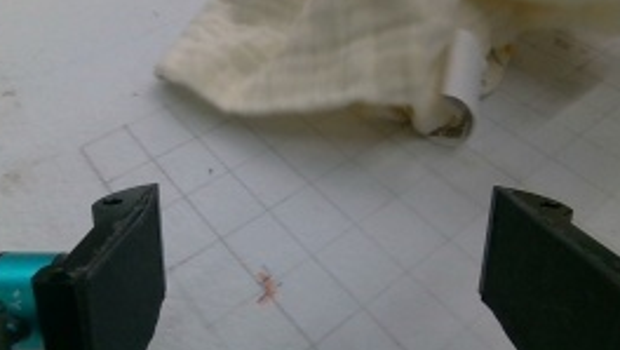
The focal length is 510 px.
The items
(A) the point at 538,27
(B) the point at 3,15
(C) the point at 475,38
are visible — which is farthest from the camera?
(B) the point at 3,15

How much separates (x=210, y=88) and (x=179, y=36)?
0.123 feet

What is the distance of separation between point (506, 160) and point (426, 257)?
0.058 metres

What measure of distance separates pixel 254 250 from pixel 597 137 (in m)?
0.144

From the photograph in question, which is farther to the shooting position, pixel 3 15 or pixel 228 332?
pixel 3 15

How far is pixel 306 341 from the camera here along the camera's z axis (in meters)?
0.147

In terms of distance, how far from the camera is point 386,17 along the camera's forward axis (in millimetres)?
202

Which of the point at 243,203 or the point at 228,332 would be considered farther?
the point at 243,203

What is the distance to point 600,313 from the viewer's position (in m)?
0.074

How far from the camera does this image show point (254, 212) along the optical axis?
0.178 metres

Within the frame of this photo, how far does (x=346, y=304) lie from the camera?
0.156 meters

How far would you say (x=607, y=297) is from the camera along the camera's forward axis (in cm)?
7.2

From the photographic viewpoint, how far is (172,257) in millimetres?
164

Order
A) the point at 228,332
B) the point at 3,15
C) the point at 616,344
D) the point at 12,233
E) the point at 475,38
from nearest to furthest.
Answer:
the point at 616,344 → the point at 228,332 → the point at 12,233 → the point at 475,38 → the point at 3,15

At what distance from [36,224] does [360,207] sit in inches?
4.48

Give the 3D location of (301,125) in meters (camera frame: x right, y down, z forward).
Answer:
(-0.004, -0.020, 0.209)

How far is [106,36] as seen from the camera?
251 mm

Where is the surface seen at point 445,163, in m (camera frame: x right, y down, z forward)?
(0.051, -0.004, 0.197)

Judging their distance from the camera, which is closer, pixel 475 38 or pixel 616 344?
pixel 616 344

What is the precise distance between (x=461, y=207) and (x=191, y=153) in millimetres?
102

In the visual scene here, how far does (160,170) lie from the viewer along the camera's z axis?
7.48 inches

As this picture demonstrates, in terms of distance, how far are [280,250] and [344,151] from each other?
52 mm

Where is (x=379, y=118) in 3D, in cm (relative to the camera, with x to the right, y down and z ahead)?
(2.8, -2.3, 21.4)
